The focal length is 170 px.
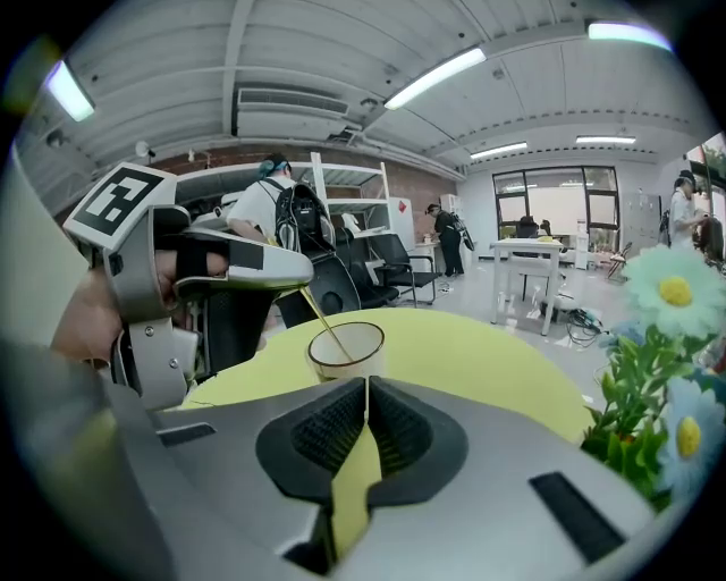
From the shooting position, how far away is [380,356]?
0.546 ft

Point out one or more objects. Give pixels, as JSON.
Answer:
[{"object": "cup", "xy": [351, 352]}, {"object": "spoon", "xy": [321, 320]}]

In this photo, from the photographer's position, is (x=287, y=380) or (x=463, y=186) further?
(x=463, y=186)

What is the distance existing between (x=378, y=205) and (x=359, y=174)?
0.597 m

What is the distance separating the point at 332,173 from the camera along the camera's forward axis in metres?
1.951

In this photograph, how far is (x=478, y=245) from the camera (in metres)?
5.028

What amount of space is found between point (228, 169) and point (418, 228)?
3.762 metres

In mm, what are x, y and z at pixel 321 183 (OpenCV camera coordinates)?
(-517, -1236, 1730)

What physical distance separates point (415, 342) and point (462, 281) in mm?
3248

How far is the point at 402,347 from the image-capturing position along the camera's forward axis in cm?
32.6

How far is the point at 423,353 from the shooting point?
0.299 meters

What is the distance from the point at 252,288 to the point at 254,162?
2.810 m

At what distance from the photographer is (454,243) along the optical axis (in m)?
3.284

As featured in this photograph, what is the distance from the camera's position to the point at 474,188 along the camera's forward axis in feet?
14.711

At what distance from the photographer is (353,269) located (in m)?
1.825

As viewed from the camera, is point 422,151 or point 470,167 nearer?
point 422,151

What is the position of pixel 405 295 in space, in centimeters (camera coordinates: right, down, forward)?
(62.4, 5.9, 275.8)

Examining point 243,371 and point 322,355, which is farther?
point 243,371
